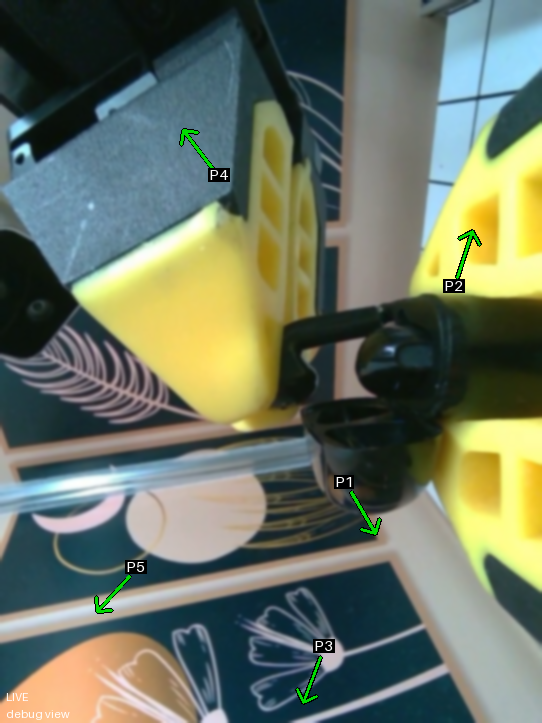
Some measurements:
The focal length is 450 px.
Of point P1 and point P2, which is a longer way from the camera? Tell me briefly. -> Point P1.
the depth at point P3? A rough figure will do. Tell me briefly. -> Estimated at 21 inches.
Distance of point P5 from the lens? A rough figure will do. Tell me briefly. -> 25 inches, roughly.
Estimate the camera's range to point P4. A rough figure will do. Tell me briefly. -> That's 3 inches.
